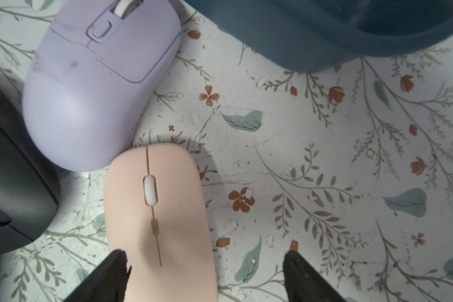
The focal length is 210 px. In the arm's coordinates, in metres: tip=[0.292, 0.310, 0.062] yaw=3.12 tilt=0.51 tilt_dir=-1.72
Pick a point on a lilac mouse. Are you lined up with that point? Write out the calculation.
Lilac mouse: at (103, 92)
Where the gripper would land: (203, 238)
Offset right in the image: about -0.050 m
Offset up in the image: about 0.075 m
Image right, in the arm's axes = (cos(yaw), sin(yaw)) = (cos(3.12), sin(3.12)) = (-1.000, 0.022)
Image up, in the arm's axes = (-sin(yaw), cos(yaw)) = (-0.022, -1.000)
Move = offset right * image right + offset up * image up = -0.050 * (-1.000, 0.022) + 0.075 * (-0.022, -1.000) = (0.048, -0.076) m
Goal = tip + move = (0.292, 0.310) + (0.048, -0.076) = (0.340, 0.234) m
Length of the move = sqrt(0.048^2 + (-0.076)^2) = 0.090 m
Lined up (within 0.02 m)? 0.090 >= 0.02, so no
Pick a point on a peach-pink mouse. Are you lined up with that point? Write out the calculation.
Peach-pink mouse: at (161, 227)
Where the gripper would land: (203, 238)
Offset right in the image: about -0.024 m
Offset up in the image: about 0.008 m
Image right, in the arm's axes = (cos(yaw), sin(yaw)) = (cos(3.12), sin(3.12)) = (-1.000, 0.022)
Image up, in the arm's axes = (-sin(yaw), cos(yaw)) = (-0.022, -1.000)
Move = offset right * image right + offset up * image up = -0.024 * (-1.000, 0.022) + 0.008 * (-0.022, -1.000) = (0.024, -0.009) m
Goal = tip + move = (0.292, 0.310) + (0.024, -0.009) = (0.316, 0.301) m
Length of the move = sqrt(0.024^2 + (-0.009)^2) = 0.026 m
Lined up (within 0.02 m)? 0.026 >= 0.02, so no
